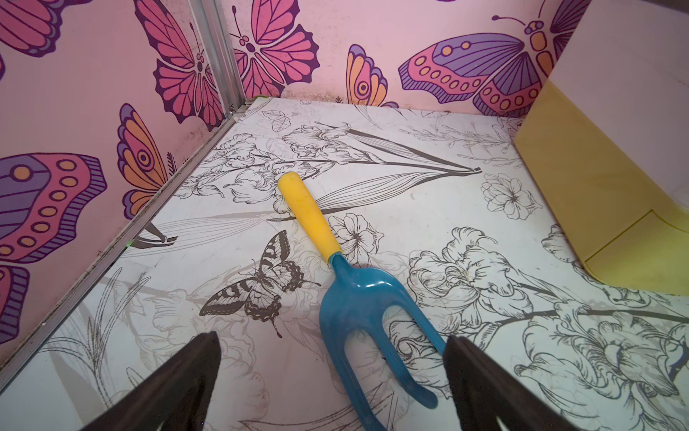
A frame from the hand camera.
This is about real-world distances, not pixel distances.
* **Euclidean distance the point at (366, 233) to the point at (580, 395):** 7 inches
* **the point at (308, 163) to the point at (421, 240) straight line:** 6 inches
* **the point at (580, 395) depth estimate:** 6 inches
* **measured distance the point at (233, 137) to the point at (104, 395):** 11 inches
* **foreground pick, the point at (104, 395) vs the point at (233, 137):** The point at (104, 395)
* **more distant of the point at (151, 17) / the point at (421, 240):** The point at (151, 17)
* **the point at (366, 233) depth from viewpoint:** 9 inches
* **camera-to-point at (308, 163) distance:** 12 inches
